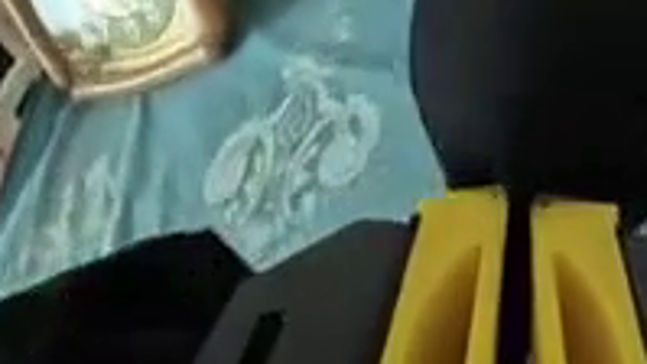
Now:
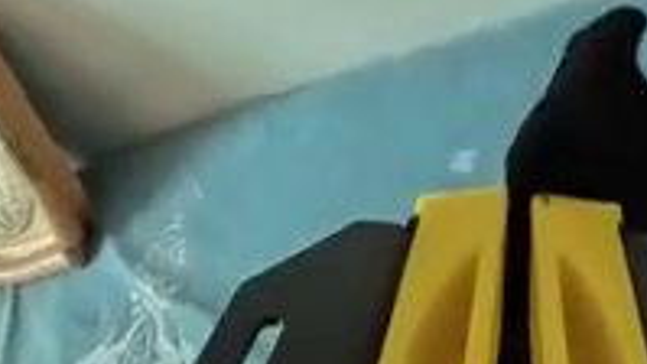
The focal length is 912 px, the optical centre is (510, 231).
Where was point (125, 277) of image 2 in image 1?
[276, 59]
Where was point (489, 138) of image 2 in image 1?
out of view
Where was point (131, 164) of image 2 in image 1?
out of view
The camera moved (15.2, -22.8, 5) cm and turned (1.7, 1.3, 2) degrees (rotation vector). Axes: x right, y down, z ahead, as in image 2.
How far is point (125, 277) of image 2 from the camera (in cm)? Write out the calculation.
Match in image 1: (276, 59)
Lens distortion: too large to triangulate
Estimated depth ≈ 106.7 cm
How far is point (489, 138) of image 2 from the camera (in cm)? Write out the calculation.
Match in image 1: out of view, so can't triangulate
Estimated depth ≈ 81.6 cm
